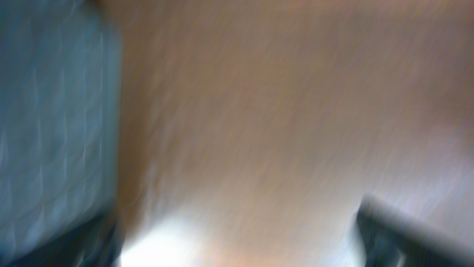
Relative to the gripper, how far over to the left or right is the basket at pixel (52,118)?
left by 14.6 cm
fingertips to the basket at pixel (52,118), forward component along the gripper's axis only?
10.3 cm
